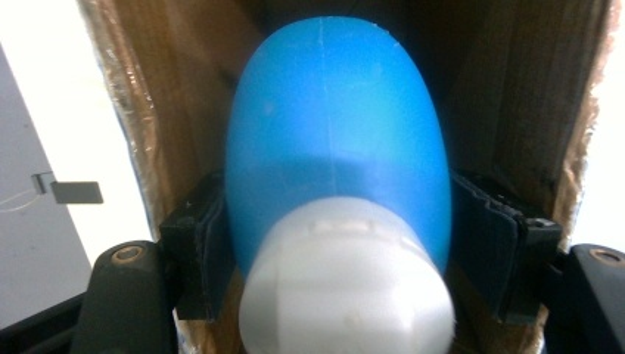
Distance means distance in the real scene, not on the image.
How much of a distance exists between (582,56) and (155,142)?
0.093 meters

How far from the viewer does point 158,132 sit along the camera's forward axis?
7.7cm

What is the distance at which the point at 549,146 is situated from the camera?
0.073 meters

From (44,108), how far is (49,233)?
43.40 inches

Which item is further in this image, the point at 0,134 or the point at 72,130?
the point at 0,134

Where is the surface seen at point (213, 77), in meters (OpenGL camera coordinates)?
(-0.036, 0.036, -0.114)

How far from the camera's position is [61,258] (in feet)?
3.693

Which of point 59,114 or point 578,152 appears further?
point 59,114

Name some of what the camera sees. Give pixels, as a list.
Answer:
- white cap (345,283)

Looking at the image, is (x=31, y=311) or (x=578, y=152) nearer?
(x=578, y=152)

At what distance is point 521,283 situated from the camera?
0.225ft

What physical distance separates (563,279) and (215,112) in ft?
0.355

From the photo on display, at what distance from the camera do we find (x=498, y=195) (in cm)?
7.5

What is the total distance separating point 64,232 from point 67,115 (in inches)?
42.31

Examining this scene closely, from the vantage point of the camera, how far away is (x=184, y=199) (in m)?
0.076

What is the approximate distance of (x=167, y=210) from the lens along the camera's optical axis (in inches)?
2.79

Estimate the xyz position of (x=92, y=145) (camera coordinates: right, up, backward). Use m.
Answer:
(-0.185, 0.027, -0.266)

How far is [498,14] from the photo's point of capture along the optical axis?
0.092 metres
